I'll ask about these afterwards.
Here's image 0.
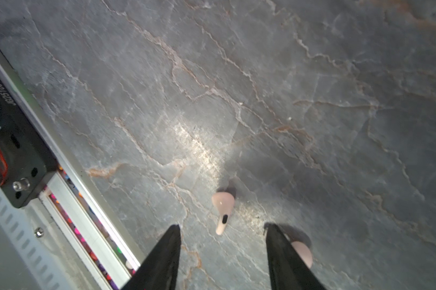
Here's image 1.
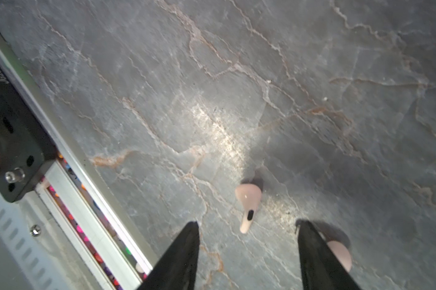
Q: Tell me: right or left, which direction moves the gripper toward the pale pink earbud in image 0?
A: right
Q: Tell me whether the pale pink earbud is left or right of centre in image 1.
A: right
